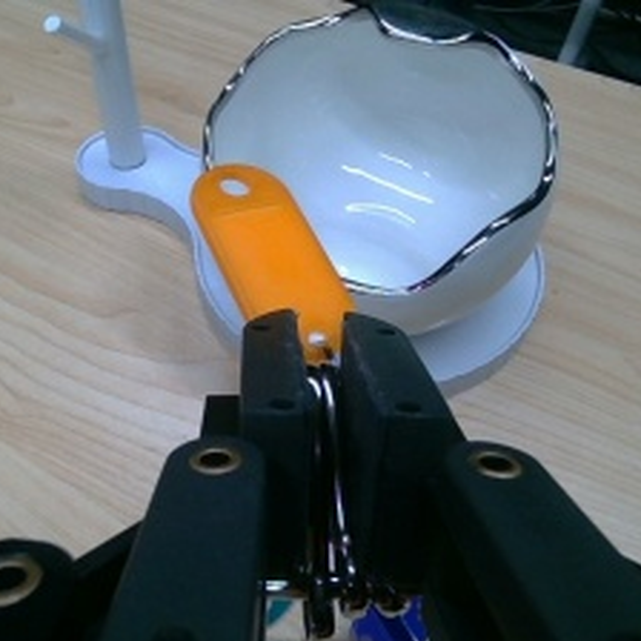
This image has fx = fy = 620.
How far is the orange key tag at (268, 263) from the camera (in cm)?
18.0
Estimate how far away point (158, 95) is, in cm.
41.0
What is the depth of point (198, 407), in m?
0.27
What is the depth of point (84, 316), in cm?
29.7
